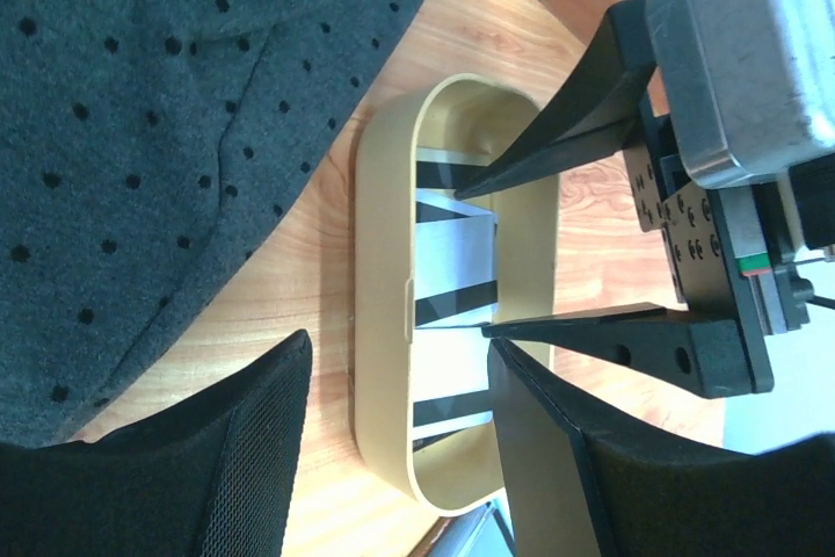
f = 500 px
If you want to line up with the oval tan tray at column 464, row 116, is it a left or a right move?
right
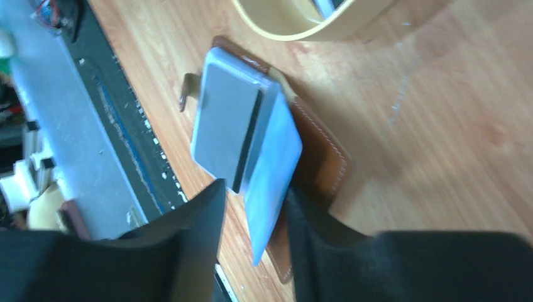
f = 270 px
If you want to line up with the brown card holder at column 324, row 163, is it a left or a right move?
right
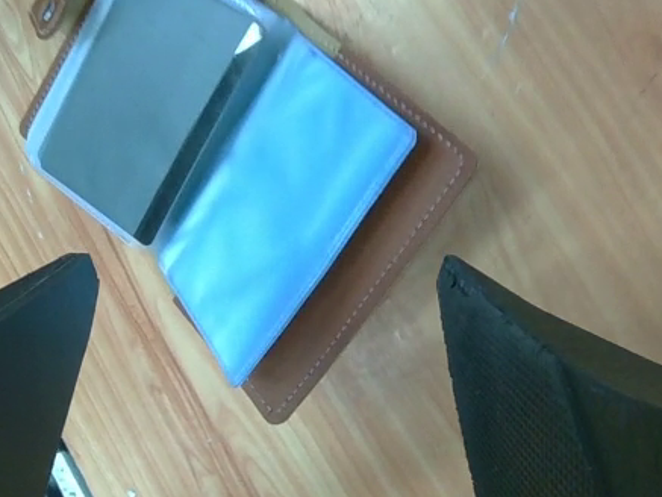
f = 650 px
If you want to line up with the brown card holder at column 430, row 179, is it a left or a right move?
right
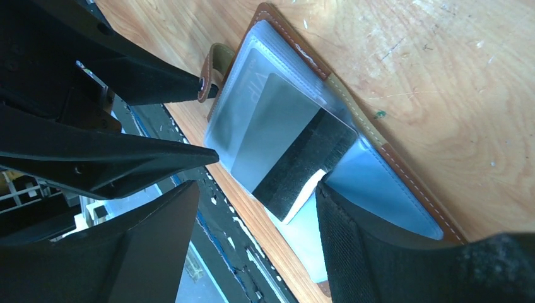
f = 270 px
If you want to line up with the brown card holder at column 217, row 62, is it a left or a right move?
left
